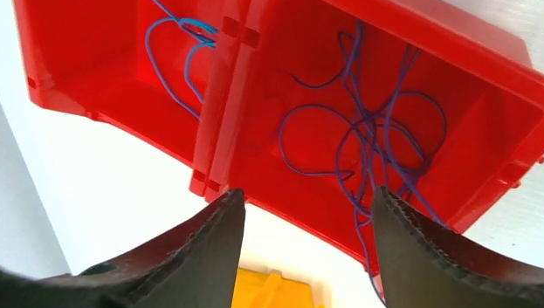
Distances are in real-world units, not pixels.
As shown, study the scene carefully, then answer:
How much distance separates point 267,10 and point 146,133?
16.7 cm

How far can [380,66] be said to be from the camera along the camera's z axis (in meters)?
0.210

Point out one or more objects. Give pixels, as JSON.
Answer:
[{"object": "red bin", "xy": [481, 44]}, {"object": "blue cable", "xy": [171, 19]}]

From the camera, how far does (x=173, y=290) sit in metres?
0.073

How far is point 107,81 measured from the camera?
27.7cm

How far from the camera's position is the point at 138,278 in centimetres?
6.6

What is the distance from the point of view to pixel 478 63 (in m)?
0.117

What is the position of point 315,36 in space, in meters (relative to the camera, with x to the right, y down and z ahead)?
(0.026, -0.069, 0.217)

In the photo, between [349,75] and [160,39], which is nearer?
[349,75]

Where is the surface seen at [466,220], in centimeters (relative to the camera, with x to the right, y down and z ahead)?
(8.3, 2.8, 15.3)

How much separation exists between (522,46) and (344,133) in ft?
0.370

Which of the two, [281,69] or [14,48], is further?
[14,48]

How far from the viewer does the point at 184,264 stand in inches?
3.15

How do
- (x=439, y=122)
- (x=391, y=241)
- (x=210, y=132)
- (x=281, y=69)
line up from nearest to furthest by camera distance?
(x=391, y=241) < (x=210, y=132) < (x=439, y=122) < (x=281, y=69)

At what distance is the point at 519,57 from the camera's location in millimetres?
162

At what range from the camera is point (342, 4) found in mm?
126

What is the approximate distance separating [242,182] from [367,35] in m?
0.127

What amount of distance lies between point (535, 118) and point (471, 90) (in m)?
0.076
